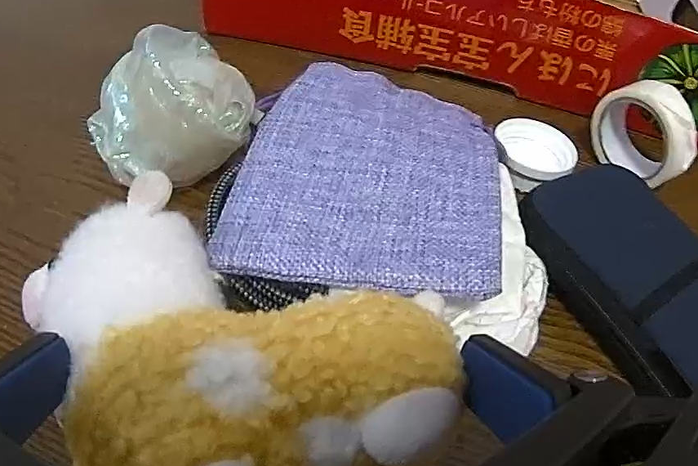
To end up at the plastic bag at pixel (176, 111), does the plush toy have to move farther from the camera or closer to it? farther
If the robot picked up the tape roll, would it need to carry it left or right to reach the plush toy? left
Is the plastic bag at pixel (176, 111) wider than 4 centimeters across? yep
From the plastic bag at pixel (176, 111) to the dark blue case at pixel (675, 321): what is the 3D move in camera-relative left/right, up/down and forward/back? right: 17.5 centimeters / down: 7.5 centimeters / back: 5.7 centimeters
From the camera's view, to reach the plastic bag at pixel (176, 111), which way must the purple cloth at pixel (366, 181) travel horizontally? left
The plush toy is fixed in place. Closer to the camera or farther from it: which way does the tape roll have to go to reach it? closer
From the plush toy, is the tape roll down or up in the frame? up
